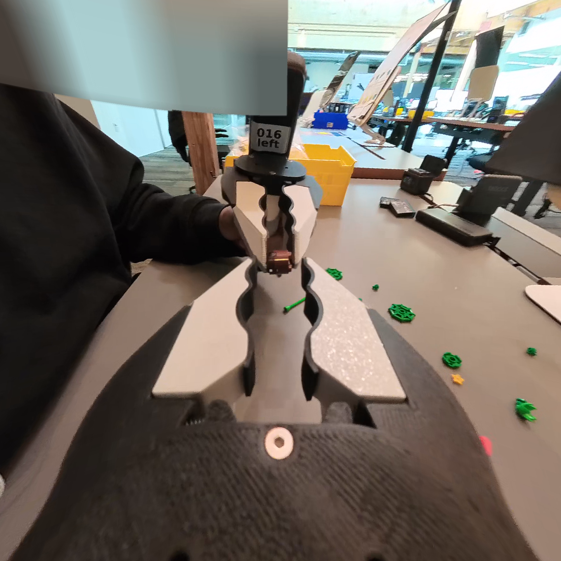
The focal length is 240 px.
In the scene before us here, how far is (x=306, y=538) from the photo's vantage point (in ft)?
0.126

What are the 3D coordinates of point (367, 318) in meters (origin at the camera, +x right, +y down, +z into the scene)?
(0.032, 0.014, 0.088)

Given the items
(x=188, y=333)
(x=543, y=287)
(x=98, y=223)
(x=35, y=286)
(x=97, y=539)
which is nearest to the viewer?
(x=97, y=539)

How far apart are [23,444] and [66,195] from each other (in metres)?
0.217

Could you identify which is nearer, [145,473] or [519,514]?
[145,473]

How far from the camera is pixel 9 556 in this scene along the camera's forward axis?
134 millimetres

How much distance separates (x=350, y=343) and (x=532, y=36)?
7.306 metres

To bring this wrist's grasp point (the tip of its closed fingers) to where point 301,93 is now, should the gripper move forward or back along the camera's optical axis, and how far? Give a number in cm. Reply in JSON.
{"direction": "forward", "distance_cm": 4.7}

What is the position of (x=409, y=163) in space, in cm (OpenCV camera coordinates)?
(47.8, -43.5, 87.3)

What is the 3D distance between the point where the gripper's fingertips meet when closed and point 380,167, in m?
0.802

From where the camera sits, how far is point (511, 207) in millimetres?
2189

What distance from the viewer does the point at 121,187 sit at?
0.344m

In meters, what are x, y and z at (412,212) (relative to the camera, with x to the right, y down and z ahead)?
(0.291, -0.150, 0.521)

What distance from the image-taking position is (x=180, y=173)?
335.8cm

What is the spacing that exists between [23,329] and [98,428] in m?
0.200

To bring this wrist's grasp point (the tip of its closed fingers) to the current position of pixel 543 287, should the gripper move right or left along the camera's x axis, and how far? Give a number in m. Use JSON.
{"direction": "right", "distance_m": 0.373}

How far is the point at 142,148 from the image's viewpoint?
13.074 ft

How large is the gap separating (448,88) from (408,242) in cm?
633.1

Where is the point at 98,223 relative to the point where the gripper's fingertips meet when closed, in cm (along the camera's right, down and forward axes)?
(-20.8, -5.1, 11.7)

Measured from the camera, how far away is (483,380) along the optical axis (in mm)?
223

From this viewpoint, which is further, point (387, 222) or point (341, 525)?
point (387, 222)

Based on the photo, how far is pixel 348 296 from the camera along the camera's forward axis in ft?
0.326

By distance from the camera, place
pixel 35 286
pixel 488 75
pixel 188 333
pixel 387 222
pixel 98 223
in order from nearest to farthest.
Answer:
1. pixel 188 333
2. pixel 35 286
3. pixel 98 223
4. pixel 387 222
5. pixel 488 75

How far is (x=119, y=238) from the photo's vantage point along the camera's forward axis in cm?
37.3

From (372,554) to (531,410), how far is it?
0.855ft

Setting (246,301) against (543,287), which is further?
(543,287)

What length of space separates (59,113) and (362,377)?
0.355m
